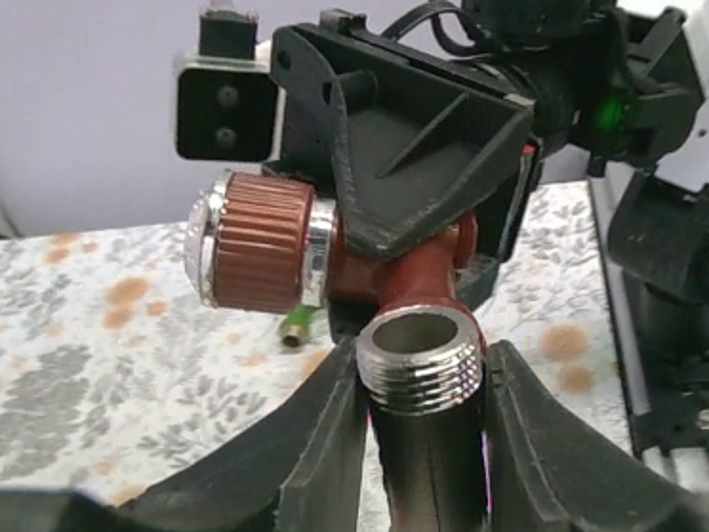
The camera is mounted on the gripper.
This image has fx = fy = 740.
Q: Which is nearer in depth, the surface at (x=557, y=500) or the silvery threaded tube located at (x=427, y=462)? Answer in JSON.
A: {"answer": "surface at (x=557, y=500)"}
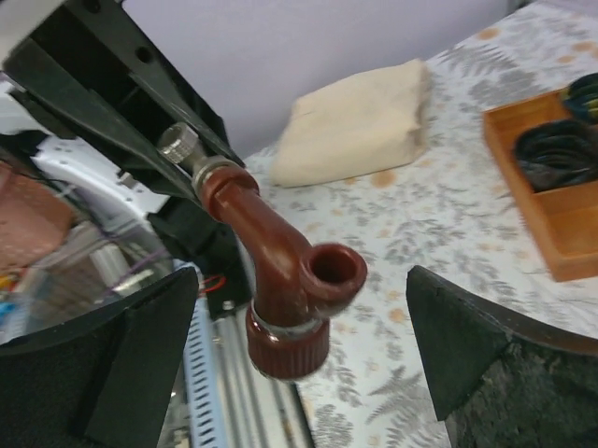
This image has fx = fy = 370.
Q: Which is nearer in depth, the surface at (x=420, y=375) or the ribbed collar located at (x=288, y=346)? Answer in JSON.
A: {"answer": "ribbed collar located at (x=288, y=346)"}
